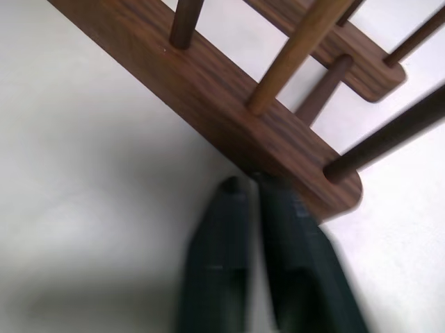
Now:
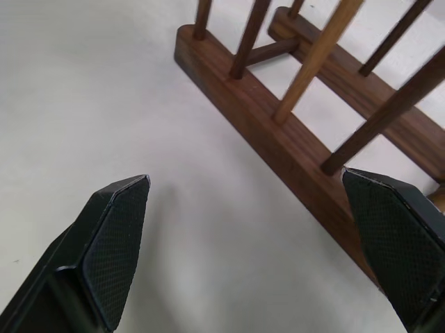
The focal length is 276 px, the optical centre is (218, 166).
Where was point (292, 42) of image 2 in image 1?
out of view
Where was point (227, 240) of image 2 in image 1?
[58, 164]
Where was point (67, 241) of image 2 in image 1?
on the gripper
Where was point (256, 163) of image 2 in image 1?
[110, 65]
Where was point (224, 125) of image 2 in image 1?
[62, 19]
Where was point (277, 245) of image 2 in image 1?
[136, 161]
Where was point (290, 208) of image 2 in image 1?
[157, 116]
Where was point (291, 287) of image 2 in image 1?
[153, 209]
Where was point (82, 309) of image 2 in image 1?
on the gripper
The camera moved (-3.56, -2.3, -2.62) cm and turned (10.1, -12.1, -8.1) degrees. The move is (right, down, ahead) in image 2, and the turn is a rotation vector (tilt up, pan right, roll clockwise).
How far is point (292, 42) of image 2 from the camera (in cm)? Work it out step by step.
Same point in image 1: out of view, so can't triangulate
Depth ≈ 21.1 cm
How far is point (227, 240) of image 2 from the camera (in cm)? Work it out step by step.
Same point in image 1: (58, 164)
Lens distortion: small
With the camera's turn undone = (58, 164) rotated by (-10.1, 12.1, 8.1) degrees = (126, 194)
Shift in x = 126 - 227 = -101 px
Pixels from centre = 126 - 218 = -92 px
Depth = (focal length × move right - pixels from centre × move ahead) / shift = (276 × (-3.56) - (-92) × (-2.62)) / (-101) = (-982.56 - 241.04) / (-101) = -1223.6 / (-101) = 12.1 cm
